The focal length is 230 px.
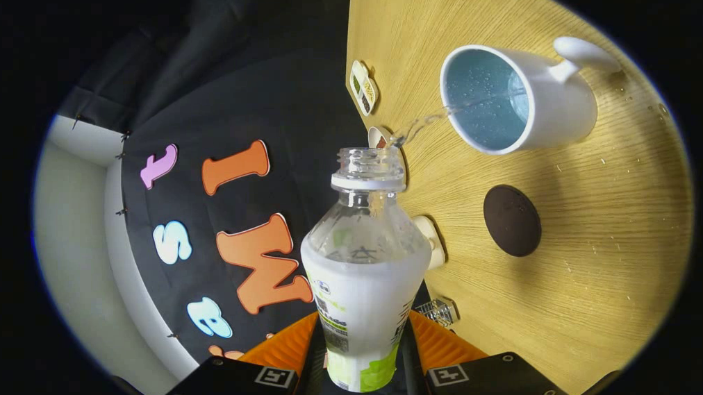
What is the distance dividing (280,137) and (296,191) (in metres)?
0.245

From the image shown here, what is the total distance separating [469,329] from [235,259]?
0.763m

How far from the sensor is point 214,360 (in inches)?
2.33

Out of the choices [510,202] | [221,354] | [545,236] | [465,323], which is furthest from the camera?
[221,354]

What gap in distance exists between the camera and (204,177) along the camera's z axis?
0.760 metres

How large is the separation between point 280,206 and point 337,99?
0.506m

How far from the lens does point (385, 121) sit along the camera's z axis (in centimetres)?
50.5

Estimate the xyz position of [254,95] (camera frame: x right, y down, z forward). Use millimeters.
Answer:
(-413, -505, 816)

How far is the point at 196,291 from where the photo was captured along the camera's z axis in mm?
690

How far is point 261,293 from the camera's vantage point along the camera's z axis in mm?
691

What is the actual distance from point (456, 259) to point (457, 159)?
22.2cm

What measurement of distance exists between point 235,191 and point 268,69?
0.656 meters

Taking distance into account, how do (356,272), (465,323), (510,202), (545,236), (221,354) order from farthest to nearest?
1. (221,354)
2. (465,323)
3. (510,202)
4. (545,236)
5. (356,272)

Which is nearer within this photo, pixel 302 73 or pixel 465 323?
pixel 465 323

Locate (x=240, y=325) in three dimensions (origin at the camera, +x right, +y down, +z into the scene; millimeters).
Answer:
(-446, 551, 670)

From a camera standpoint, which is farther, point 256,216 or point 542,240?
point 256,216

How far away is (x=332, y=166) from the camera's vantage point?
76.6 cm

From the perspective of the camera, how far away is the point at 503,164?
0.215 meters

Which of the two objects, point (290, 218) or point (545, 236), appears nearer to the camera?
point (545, 236)

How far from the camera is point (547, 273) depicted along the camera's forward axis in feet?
0.559

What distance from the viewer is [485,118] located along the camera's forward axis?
132mm

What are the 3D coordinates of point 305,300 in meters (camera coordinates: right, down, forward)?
(-0.160, 0.398, 0.688)

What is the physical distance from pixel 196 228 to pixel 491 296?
942mm
